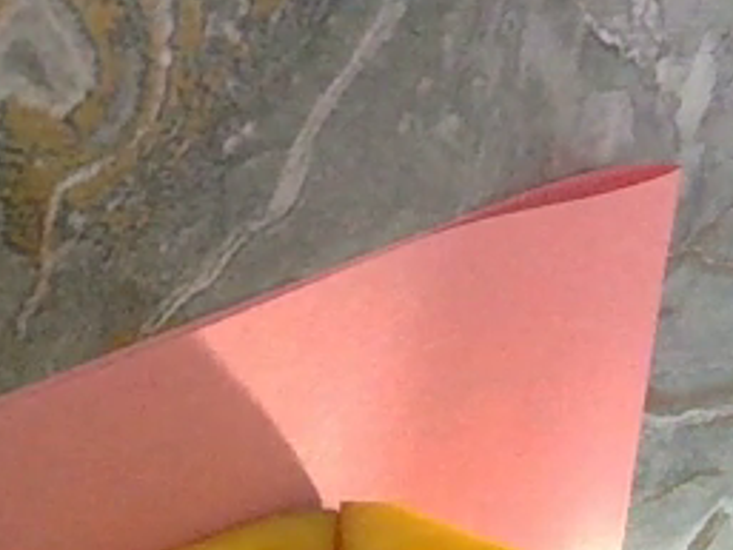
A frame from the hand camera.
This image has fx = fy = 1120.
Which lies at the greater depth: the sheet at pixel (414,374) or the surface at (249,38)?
sheet at pixel (414,374)

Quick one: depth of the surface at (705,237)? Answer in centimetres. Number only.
12.0

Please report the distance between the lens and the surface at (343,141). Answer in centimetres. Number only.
7.7

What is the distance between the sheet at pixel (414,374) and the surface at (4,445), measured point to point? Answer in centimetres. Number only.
3.6

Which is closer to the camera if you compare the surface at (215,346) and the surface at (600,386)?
surface at (215,346)

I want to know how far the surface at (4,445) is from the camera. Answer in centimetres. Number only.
6.8

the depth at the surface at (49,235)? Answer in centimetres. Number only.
6.5

